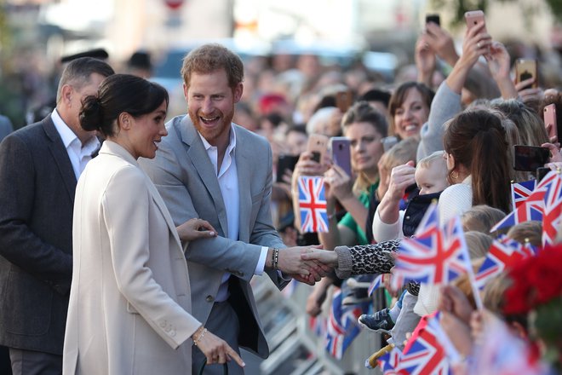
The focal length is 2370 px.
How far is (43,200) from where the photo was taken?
12.3m

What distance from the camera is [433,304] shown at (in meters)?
9.71

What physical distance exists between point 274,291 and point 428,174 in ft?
49.2

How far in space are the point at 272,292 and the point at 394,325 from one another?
15516 millimetres

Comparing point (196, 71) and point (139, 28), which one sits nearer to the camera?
point (196, 71)

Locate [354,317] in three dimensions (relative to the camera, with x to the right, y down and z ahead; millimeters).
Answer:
(498, 879, 16000)

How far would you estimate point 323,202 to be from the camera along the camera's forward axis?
14328mm

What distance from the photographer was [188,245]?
1165 centimetres

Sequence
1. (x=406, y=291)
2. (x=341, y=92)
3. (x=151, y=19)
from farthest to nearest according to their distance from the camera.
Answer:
(x=151, y=19) > (x=341, y=92) > (x=406, y=291)

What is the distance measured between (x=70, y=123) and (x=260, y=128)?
54.9 ft

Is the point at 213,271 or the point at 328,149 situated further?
the point at 328,149

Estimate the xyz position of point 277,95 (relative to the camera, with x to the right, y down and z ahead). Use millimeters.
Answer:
(-56, -1333, 34437)

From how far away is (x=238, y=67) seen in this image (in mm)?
12281

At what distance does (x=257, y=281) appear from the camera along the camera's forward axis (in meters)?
27.6

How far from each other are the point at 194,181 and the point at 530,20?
70.8 feet

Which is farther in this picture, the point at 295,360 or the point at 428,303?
the point at 295,360

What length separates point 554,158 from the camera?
10742mm

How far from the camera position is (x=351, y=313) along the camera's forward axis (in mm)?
16016

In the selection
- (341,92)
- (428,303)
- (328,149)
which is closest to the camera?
(428,303)

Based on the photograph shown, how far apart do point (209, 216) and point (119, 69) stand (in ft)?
121

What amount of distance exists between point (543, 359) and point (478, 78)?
1026 centimetres

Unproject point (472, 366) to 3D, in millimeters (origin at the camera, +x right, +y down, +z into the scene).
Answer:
(557, 520, 6891)

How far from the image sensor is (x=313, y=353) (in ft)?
68.7
